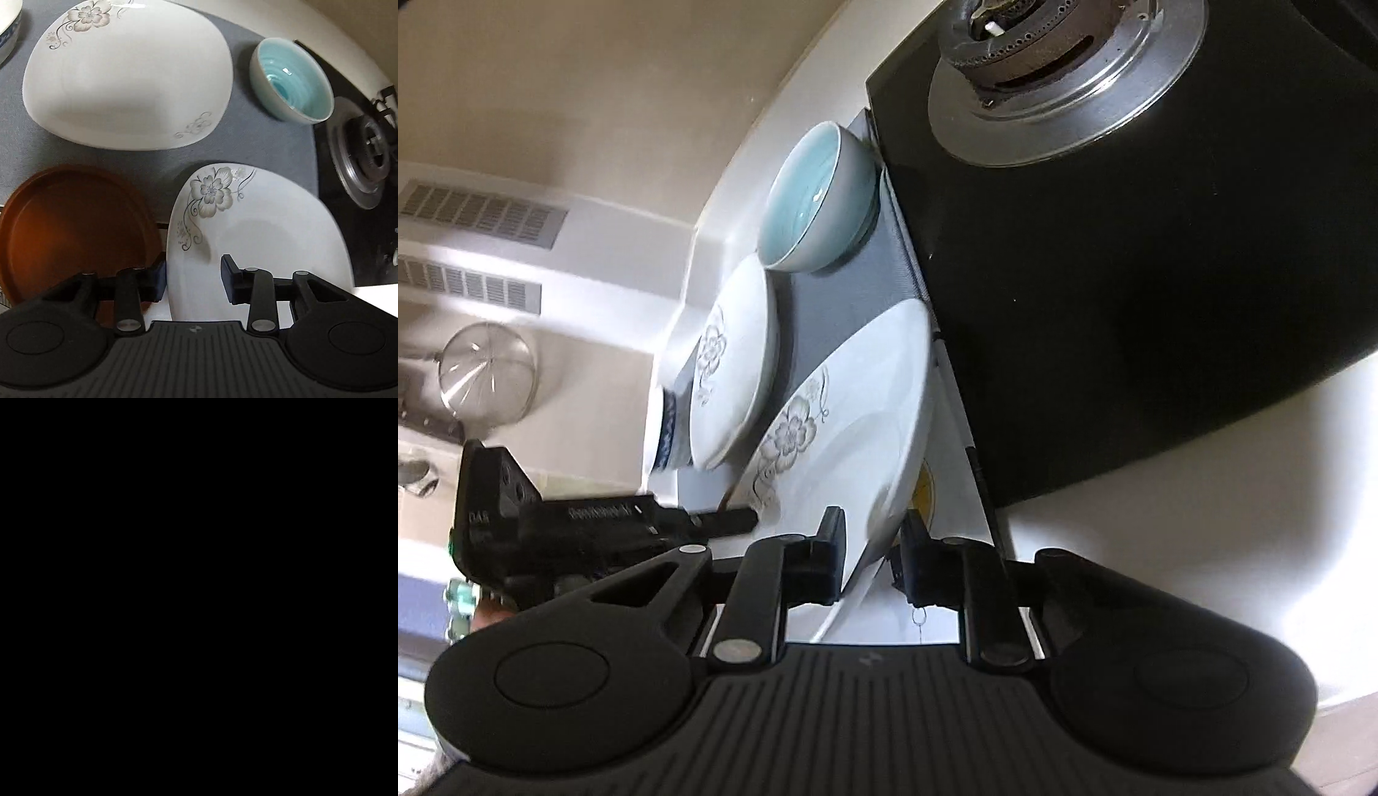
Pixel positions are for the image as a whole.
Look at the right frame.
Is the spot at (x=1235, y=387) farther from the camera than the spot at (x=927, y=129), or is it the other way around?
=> The spot at (x=927, y=129).
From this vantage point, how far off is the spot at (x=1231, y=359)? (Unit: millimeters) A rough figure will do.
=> 109mm.
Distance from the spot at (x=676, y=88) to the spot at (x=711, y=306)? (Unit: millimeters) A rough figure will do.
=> 308mm.
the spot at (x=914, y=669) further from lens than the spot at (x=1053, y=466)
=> No.
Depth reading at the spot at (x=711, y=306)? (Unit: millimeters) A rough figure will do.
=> 591mm.
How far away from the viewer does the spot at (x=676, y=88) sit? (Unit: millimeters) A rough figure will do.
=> 401mm.
